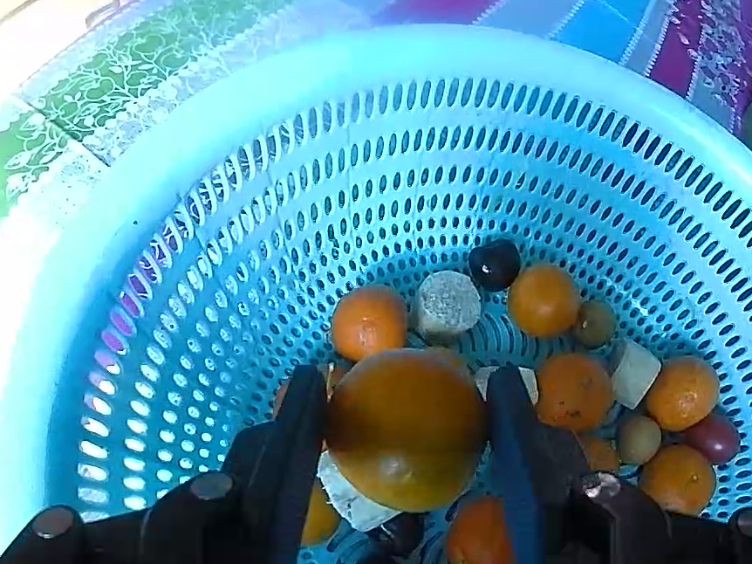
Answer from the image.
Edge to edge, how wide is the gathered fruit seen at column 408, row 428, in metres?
0.034
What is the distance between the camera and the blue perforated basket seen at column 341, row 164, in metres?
0.224
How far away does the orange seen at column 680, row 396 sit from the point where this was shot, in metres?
0.234
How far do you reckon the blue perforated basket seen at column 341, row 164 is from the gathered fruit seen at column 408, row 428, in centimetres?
14.4
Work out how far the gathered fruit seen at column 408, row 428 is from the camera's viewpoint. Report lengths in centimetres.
10.3
